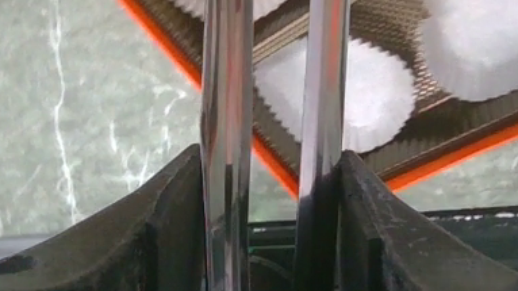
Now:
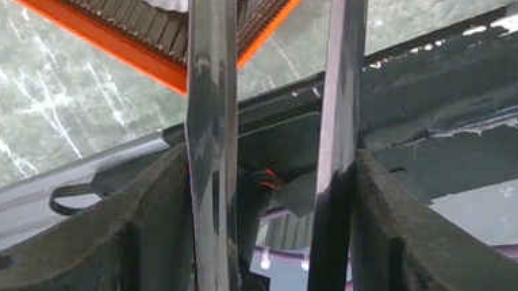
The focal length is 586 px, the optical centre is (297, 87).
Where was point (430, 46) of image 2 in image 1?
[469, 218]
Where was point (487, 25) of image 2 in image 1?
[515, 214]
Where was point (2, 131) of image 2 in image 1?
[79, 188]
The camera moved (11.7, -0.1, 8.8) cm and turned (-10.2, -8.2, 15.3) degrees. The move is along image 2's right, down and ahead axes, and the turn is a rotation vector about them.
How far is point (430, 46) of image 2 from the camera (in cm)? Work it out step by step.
In image 1: (469, 218)
Lens distortion: small
Corrected for the turn = (469, 218) rotated by (10.2, 8.2, -15.3) degrees = (576, 54)
Shift in x = 576 - 430 = 146 px
Pixels from centre = 576 - 297 = 279 px
Depth = (focal length * move right - pixels from centre * move ahead) / shift = (586 * 11.7 - 279 * 8.8) / 146 = (6856.2 - 2455.2) / 146 = 4401 / 146 = 30.1 cm
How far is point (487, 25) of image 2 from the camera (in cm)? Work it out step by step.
In image 1: (515, 214)
Lens distortion: small
Corrected for the turn = (515, 214) rotated by (10.2, 8.2, -15.3) degrees = (626, 37)
Shift in x = 626 - 487 = 139 px
Pixels from centre = 626 - 297 = 329 px
Depth = (focal length * move right - pixels from centre * move ahead) / shift = (586 * 11.7 - 329 * 8.8) / 139 = (6856.2 - 2895.2) / 139 = 3961 / 139 = 28.5 cm
